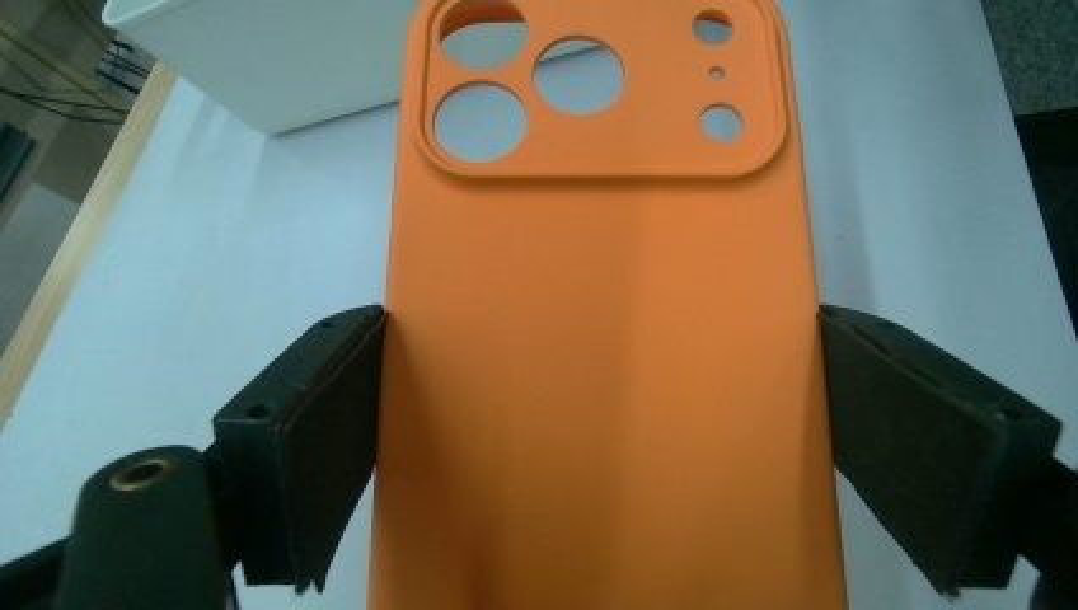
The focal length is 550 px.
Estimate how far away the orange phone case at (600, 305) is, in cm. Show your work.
Real size ≈ 6.7 cm
Opposite edges: (390, 305), (814, 305)
Size in pixels = 814 − 390 = 424 px
Depth = focal length × real size / size in pixels = 550 × 6.7 / 424 = 8.7 cm
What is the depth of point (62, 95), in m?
1.249
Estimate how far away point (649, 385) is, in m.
0.083
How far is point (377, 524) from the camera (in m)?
0.081
